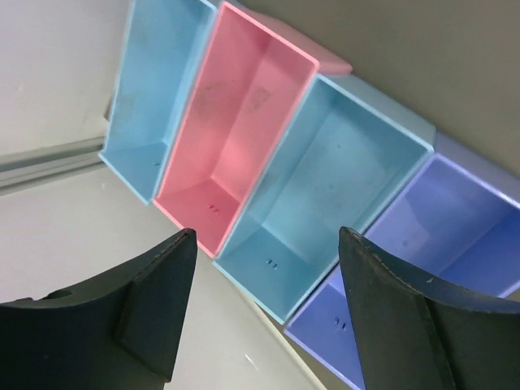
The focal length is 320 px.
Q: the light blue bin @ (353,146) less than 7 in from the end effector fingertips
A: yes
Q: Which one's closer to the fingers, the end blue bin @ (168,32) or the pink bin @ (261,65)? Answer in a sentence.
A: That would be the pink bin.
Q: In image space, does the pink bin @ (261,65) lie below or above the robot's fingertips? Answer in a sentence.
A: The pink bin @ (261,65) appears above the robot's fingertips in the shot.
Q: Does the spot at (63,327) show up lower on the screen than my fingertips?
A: Yes.
